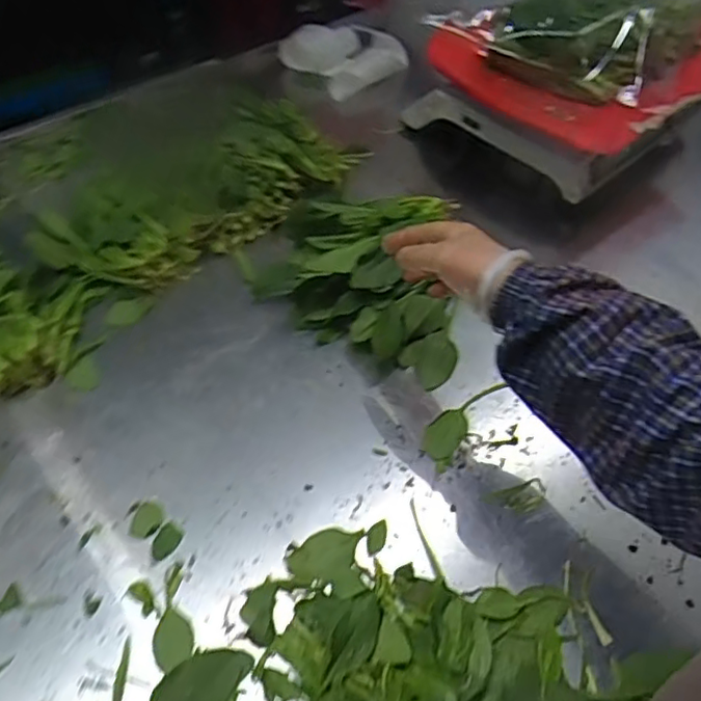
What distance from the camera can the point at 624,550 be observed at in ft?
1.807

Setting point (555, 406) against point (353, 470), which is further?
point (353, 470)

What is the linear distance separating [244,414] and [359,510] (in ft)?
0.504

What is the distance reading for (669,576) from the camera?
533 millimetres

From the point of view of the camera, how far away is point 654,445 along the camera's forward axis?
0.415m

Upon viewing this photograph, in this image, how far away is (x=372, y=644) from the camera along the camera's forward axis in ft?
1.589

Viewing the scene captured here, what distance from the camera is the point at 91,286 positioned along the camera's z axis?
2.365ft

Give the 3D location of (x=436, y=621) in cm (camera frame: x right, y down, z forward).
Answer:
(6.8, 21.5, 50.0)

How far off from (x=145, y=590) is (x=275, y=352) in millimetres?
267

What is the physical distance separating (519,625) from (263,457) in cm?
26.9

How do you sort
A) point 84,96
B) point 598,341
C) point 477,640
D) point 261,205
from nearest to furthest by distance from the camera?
1. point 598,341
2. point 477,640
3. point 261,205
4. point 84,96

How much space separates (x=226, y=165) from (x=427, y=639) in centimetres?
58.9

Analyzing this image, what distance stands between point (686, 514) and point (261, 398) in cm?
39.7

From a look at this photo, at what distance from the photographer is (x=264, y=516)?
0.571 m

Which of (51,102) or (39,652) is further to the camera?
(51,102)

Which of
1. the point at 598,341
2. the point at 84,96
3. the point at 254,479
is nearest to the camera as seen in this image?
the point at 598,341

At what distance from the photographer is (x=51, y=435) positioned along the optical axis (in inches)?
24.28

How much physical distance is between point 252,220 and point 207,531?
388 mm

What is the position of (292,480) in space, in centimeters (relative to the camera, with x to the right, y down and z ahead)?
(-5.5, 12.2, 59.2)

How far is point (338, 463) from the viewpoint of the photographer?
604mm

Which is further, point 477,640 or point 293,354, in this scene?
point 293,354

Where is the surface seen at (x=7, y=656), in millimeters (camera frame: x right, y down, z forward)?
(-269, 240, 495)

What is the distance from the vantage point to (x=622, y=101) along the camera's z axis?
0.737 meters
